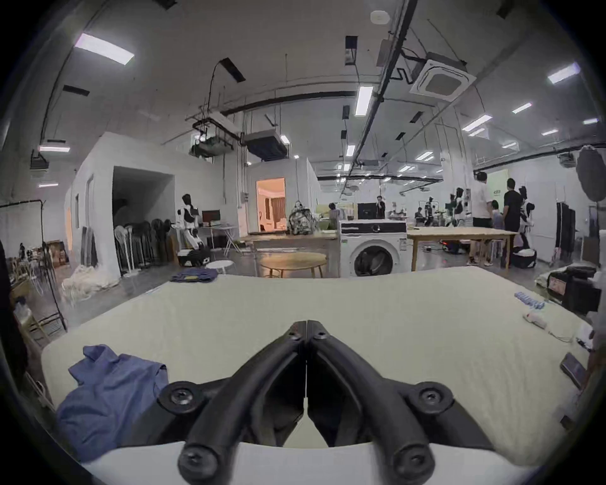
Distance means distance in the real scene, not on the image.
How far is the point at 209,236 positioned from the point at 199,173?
2.135m

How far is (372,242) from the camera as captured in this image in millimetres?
1434

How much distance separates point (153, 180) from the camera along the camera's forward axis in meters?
3.810

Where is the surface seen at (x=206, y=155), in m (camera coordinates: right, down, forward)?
(-3.434, -3.118, 5.340)

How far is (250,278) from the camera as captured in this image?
1.024m

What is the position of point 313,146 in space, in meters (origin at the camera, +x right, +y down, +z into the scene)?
(0.511, -4.933, 8.338)

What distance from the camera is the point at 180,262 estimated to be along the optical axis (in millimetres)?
3288

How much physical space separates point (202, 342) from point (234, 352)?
114mm

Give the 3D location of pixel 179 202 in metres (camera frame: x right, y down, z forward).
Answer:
(-3.491, -1.127, 4.209)

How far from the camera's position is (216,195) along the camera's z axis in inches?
230.89

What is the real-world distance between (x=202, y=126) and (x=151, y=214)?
309.9cm

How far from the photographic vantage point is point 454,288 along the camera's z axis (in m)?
0.649

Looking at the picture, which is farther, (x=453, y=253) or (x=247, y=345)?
(x=453, y=253)

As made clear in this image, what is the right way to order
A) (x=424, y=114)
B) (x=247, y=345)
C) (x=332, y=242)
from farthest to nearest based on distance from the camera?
(x=424, y=114), (x=332, y=242), (x=247, y=345)

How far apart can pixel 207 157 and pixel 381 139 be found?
8.165m

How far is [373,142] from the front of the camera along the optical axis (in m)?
7.933

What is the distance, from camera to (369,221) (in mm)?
1429

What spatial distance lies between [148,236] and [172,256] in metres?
0.872

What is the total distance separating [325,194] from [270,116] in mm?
4397

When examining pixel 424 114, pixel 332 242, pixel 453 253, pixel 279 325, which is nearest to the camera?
pixel 279 325

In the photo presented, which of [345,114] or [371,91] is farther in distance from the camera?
[345,114]

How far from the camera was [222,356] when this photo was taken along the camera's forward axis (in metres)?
0.384

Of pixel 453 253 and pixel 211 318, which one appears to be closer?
pixel 211 318
